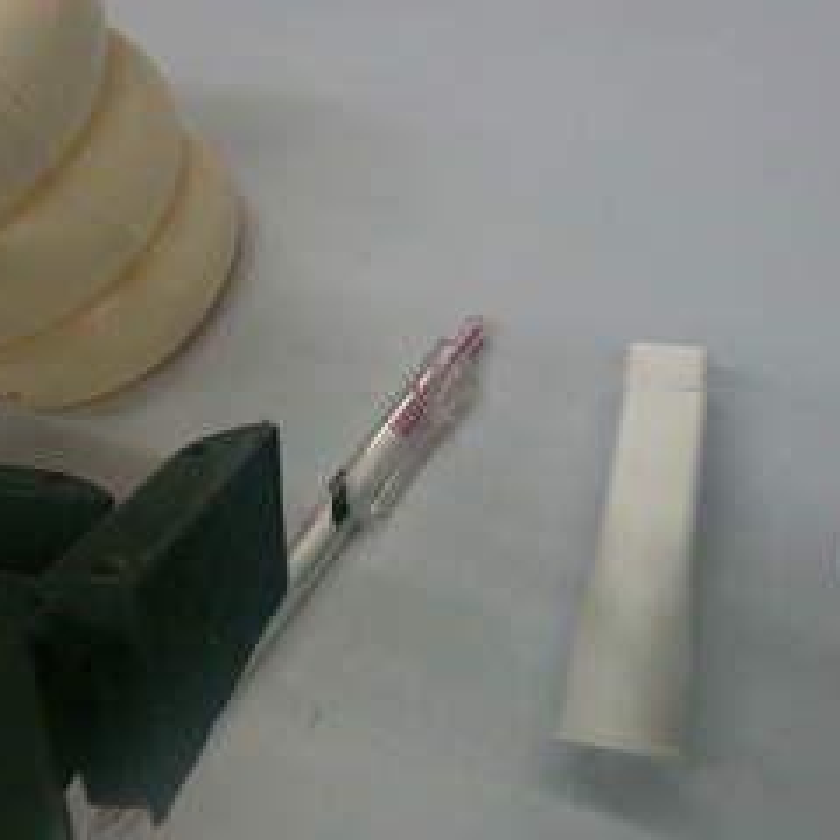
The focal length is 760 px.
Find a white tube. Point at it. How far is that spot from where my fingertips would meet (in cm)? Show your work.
Where the fingertips would meet: at (555, 477), depth ≈ 11.2 cm
White tube: at (649, 540), depth ≈ 15.3 cm
Forward = object depth − fingertip depth = 15.3 − 11.2 = 4.1 cm
Right of the fingertips ≈ 2.2 cm
Down from the fingertips ≈ 1.6 cm
Total distance = √(forward² + right² + down²) = √(4.1² + 2.2² + 1.6²) = 4.9 cm
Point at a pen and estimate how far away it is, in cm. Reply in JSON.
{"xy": [400, 435], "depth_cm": 19.1}
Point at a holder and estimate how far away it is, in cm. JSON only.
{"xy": [19, 194], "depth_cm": 16.3}
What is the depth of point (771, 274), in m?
0.198
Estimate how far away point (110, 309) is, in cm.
19.5
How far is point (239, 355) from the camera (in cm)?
21.9
